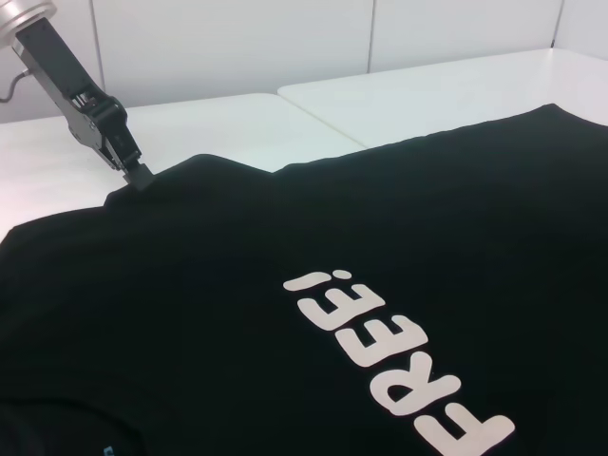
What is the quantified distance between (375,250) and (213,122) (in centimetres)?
34.0

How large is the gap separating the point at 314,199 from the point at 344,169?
7.7 cm

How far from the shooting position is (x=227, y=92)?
83.1 centimetres

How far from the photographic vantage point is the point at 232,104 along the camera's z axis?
0.758m

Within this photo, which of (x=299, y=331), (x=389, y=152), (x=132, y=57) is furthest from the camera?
(x=132, y=57)

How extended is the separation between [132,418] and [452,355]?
0.182 metres

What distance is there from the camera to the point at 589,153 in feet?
2.098

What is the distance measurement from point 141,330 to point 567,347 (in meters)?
0.260

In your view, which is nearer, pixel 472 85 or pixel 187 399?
pixel 187 399

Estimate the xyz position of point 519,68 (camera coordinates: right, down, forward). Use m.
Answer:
(0.341, -0.262, 0.946)

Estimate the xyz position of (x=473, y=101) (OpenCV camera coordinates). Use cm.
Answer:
(22.5, -17.7, 79.7)

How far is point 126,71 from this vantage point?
0.756m

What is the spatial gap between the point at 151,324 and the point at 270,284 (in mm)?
85

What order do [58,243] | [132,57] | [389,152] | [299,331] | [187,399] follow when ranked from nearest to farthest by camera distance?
[187,399], [299,331], [58,243], [389,152], [132,57]

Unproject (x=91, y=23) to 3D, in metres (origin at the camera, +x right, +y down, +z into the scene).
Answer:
(-0.268, -0.254, 0.713)

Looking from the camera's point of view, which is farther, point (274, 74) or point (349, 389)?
point (274, 74)

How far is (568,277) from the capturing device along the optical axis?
42.2cm

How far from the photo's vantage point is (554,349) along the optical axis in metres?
0.353

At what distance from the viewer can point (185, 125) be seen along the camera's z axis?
68.5 cm

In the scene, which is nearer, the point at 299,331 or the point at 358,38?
the point at 299,331

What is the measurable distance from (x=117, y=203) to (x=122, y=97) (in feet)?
1.077

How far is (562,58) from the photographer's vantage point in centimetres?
100.4

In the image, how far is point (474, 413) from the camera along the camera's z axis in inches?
11.93
